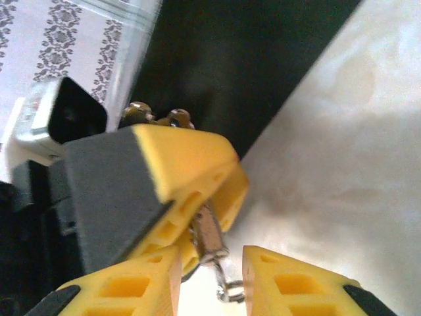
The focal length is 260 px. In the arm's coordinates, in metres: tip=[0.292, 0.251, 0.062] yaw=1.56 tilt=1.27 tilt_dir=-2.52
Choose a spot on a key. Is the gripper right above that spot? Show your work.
Key: pixel (209, 237)
Going straight down, the gripper lands at: (212, 258)
Offset right in the picture ≈ -0.002 m
Offset up in the picture ≈ 0.008 m
Picture right, in the arm's axes = (cos(yaw), sin(yaw)) = (cos(1.56), sin(1.56)) = (0.011, 1.000)
Picture up, in the arm's axes = (-sin(yaw), cos(yaw)) = (-1.000, 0.011)
Move = offset right · picture right + offset up · picture up = -0.002 · (0.011, 1.000) + 0.008 · (-1.000, 0.011) = (-0.008, -0.002) m
Target = tip + move = (0.292, 0.251) + (-0.008, -0.002) = (0.284, 0.249) m
Distance to move = √((-0.008)² + (-0.002)²) = 0.008 m
Lined up (within 0.02 m)? 0.008 < 0.02, so yes
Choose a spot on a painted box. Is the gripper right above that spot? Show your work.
Painted box: pixel (249, 60)
Going straight down, the gripper lands at: (212, 258)
Offset right in the picture ≈ 0.013 m
Offset up in the picture ≈ 0.091 m
Picture right, in the arm's axes = (cos(yaw), sin(yaw)) = (cos(1.56), sin(1.56)) = (0.011, 1.000)
Picture up, in the arm's axes = (-sin(yaw), cos(yaw)) = (-1.000, 0.011)
Move = offset right · picture right + offset up · picture up = 0.013 · (0.011, 1.000) + 0.091 · (-1.000, 0.011) = (-0.091, 0.014) m
Target = tip + move = (0.292, 0.251) + (-0.091, 0.014) = (0.201, 0.265) m
Distance to move = √((-0.091)² + 0.014²) = 0.092 m
Lined up (within 0.02 m)? 0.092 ≥ 0.02, so no
